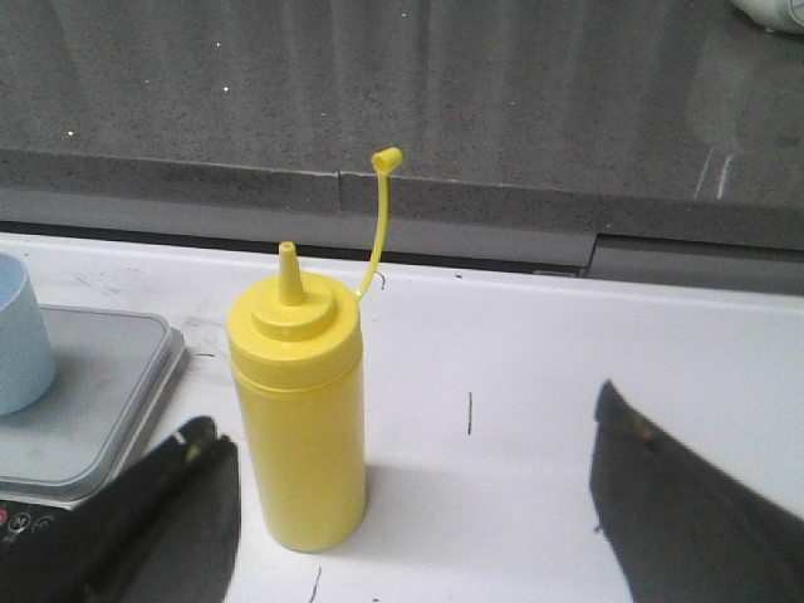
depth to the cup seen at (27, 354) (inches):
14
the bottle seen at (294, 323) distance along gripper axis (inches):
6
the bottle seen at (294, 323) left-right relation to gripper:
left
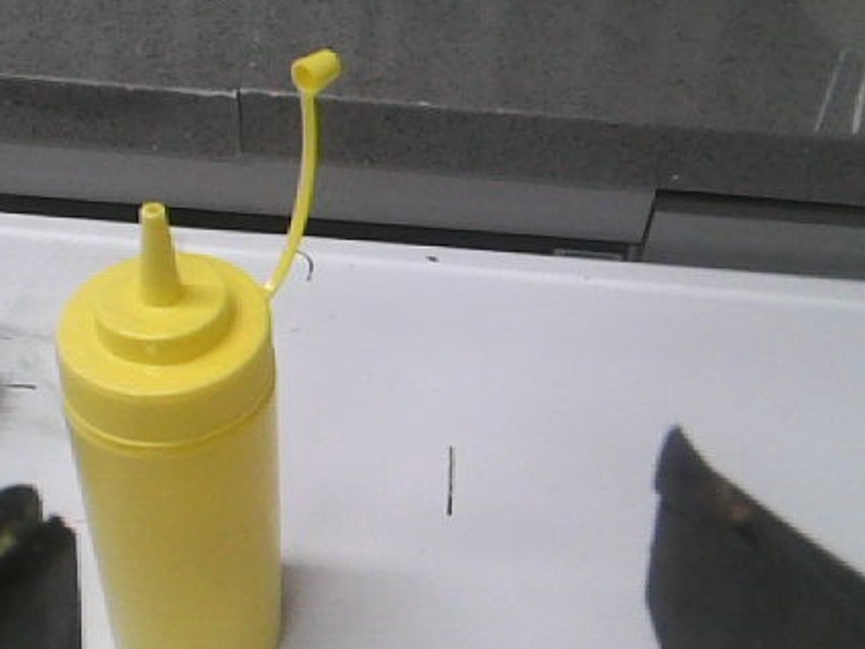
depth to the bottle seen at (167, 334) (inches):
10
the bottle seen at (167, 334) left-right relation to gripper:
left
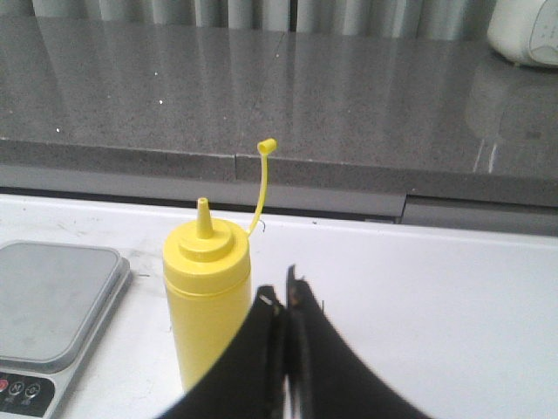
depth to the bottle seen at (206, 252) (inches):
11
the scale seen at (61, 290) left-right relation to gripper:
left
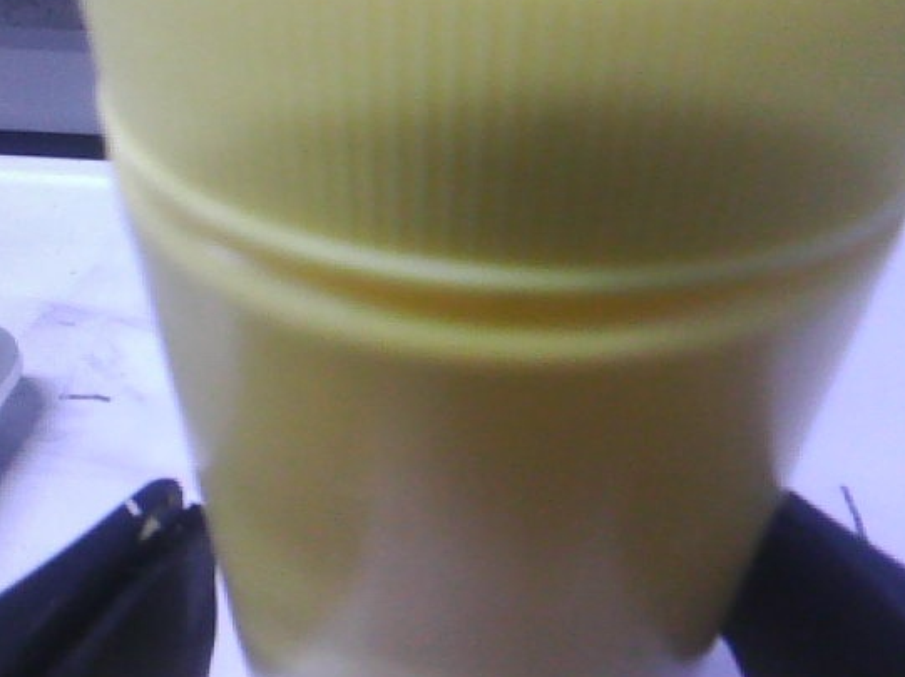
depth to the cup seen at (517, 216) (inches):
4
